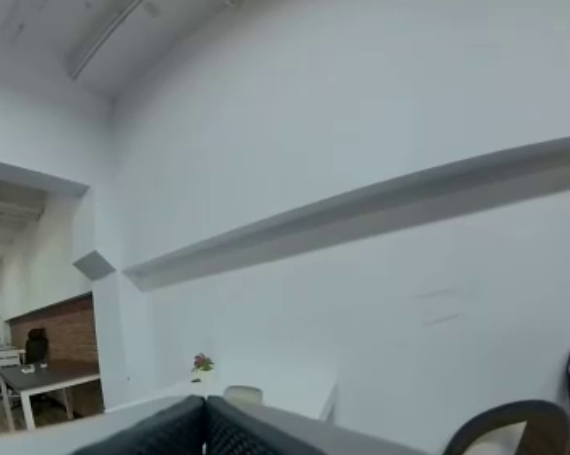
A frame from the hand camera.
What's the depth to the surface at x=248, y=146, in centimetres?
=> Approx. 120.7 cm.
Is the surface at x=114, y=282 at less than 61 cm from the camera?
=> No.
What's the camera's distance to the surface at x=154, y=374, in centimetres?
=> Approx. 131.2 cm.
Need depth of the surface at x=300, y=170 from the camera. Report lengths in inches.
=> Approx. 42.6 in.
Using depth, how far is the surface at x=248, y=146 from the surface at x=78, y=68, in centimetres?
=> Approx. 176.8 cm.
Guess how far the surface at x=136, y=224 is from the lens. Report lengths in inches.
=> Approx. 55.8 in.
